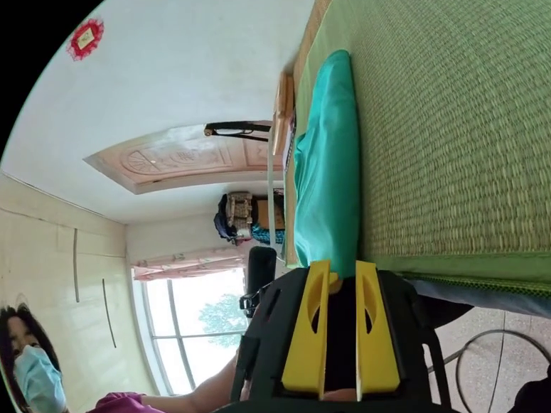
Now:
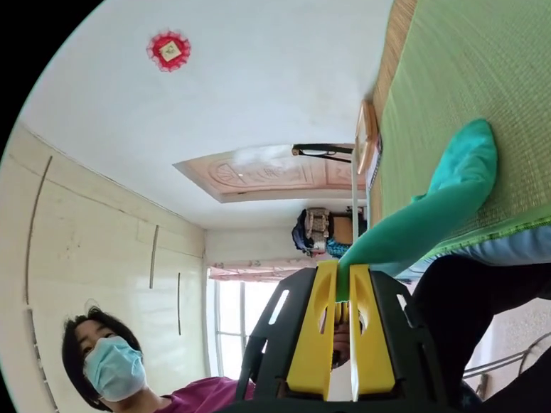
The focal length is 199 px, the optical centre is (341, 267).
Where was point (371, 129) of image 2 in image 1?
[285, 104]
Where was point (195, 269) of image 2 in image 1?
[119, 270]
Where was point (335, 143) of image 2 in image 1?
[253, 120]
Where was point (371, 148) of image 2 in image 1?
[284, 126]
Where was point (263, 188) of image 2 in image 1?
[179, 173]
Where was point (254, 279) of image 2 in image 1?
[180, 274]
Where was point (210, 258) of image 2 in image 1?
[133, 256]
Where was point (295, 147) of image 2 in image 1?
[208, 127]
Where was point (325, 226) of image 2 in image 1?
[248, 211]
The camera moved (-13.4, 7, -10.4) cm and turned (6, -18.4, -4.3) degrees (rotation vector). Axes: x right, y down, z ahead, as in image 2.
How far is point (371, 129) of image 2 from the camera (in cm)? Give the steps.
In image 1: (285, 104)
Lens distortion: too large to triangulate
Estimated depth: about 108.3 cm
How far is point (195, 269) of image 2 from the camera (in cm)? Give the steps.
In image 1: (119, 270)
Lens distortion: too large to triangulate
Estimated depth: about 374.8 cm
